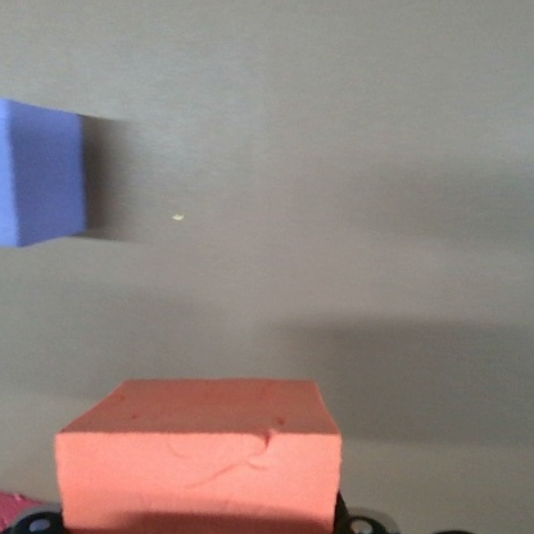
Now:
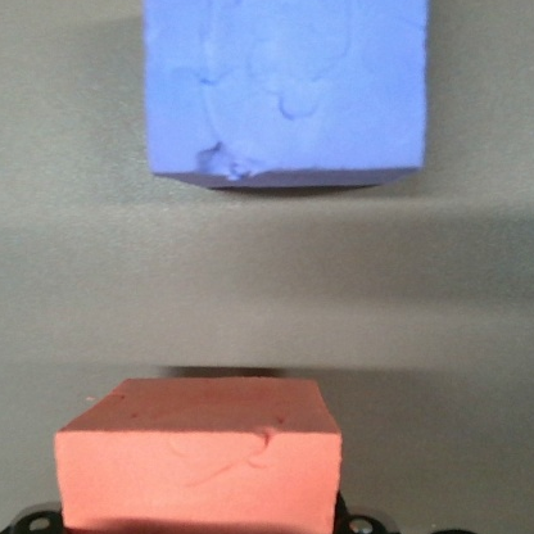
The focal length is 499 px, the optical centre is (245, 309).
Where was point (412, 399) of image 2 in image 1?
[107, 363]
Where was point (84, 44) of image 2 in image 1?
out of view
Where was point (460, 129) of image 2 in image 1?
[123, 202]
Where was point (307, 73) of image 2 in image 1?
out of view
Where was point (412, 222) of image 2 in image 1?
[100, 256]
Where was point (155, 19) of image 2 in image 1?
out of view
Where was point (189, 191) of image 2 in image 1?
out of view
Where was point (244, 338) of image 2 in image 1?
[11, 315]
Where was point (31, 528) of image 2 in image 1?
on the gripper
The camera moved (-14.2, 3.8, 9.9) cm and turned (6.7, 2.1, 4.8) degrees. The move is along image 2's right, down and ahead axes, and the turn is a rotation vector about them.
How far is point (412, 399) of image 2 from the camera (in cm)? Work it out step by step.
Match in image 1: (107, 363)
Lens distortion: small
Corrected for the turn = (107, 363) rotated by (-6.7, -2.1, -4.8) degrees = (92, 437)
Shift in x = 92 - 412 = -320 px
Pixels from centre = 92 - 245 = -153 px
Depth = (focal length * move right - pixels from centre * move ahead) / shift = (499 * (-14.2) - (-153) * 9.9) / (-320) = (-7085.8 - (-1514.7)) / (-320) = -5571.1 / (-320) = 17.4 cm
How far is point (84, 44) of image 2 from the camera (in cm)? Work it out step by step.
Match in image 1: out of view, so can't triangulate
Depth ~ 16.7 cm
